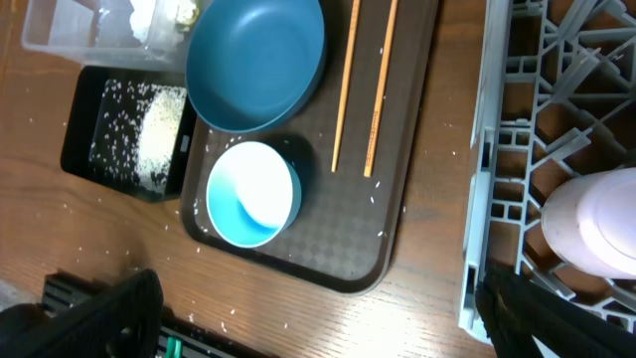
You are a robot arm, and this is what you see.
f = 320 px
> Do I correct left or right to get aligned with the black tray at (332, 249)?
Right.
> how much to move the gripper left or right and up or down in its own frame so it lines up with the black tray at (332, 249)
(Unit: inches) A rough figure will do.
Right: 1 in and down: 6 in.
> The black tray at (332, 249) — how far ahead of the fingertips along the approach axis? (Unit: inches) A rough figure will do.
Around 9 in.
